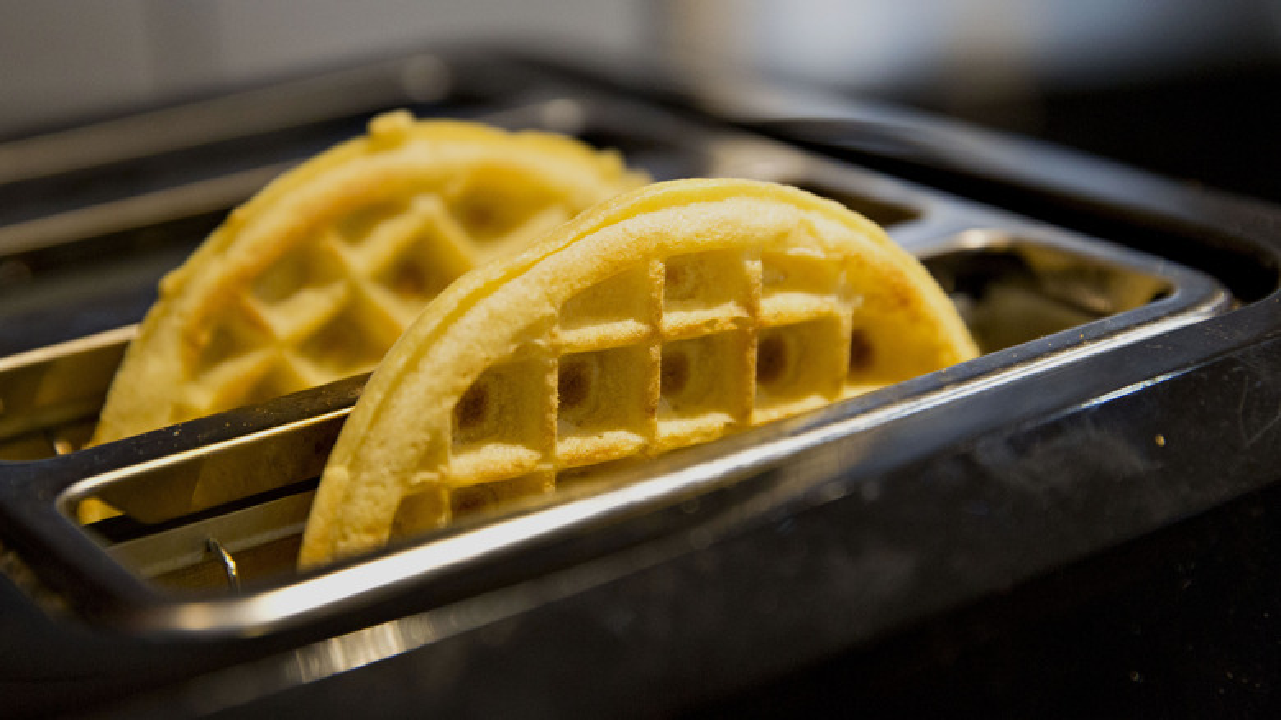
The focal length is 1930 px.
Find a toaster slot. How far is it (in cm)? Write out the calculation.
Location: (276, 469)
Opposite edges: (96, 535), (1204, 280)
Size in the image = √((1204 − 96)² + (535 − 280)²) = 1137 px
Physical size ≈ 14.8 cm
Depth = focal length × physical size ÷ size in the image = 1930 × 14.8 ÷ 1137 = 25.1 cm
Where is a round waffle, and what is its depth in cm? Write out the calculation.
Location: (624, 352)
Opposite edges: (329, 461), (905, 253)
Size in the image = √((905 − 329)² + (461 − 253)²) = 612 px
Physical size ≈ 7.9 cm
Depth = focal length × physical size ÷ size in the image = 1930 × 7.9 ÷ 612 = 24.9 cm
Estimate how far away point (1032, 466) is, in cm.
23.1
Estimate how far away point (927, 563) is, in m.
0.22
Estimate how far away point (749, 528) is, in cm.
21.6
